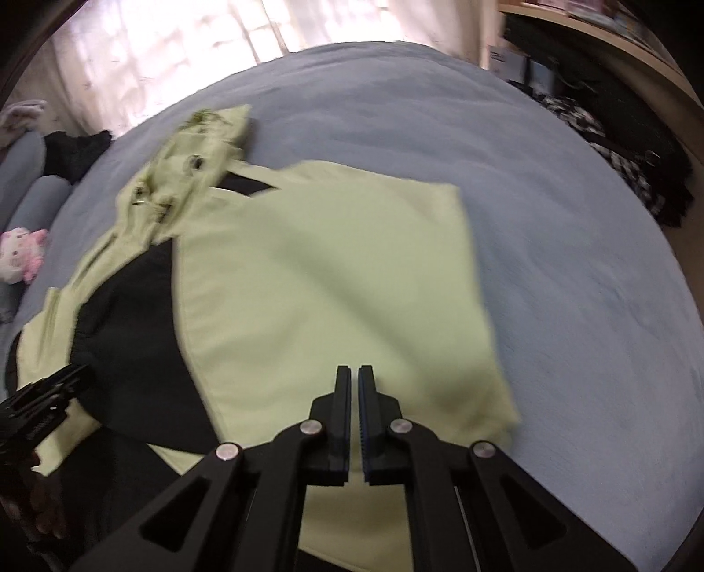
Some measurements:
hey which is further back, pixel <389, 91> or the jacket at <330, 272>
Pixel <389, 91>

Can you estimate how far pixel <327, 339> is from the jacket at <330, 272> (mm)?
Around 45 millimetres

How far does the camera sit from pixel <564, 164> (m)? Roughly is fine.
Around 0.22 metres

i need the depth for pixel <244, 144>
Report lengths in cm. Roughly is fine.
Around 30 centimetres

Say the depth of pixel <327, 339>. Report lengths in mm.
Around 151 millimetres

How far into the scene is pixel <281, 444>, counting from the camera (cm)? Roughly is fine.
Around 7 centimetres

